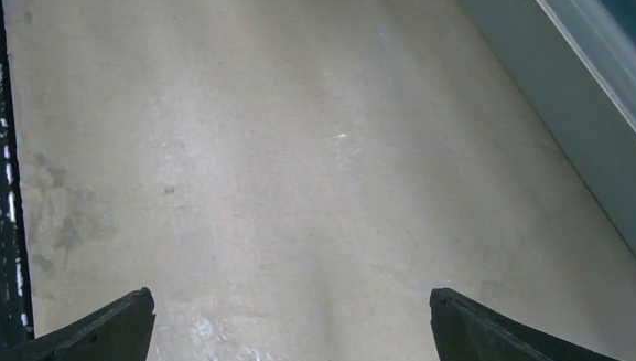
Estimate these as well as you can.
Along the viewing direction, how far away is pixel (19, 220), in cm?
It's 28.6 cm away.
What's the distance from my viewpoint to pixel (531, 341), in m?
Looks like 0.095 m.
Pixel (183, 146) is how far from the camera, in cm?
Its depth is about 28.4 cm.
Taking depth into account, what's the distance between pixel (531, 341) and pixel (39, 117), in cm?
I'd say 31.1 cm.
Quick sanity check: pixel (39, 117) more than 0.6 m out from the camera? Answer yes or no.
no
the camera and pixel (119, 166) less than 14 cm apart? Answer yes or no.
no
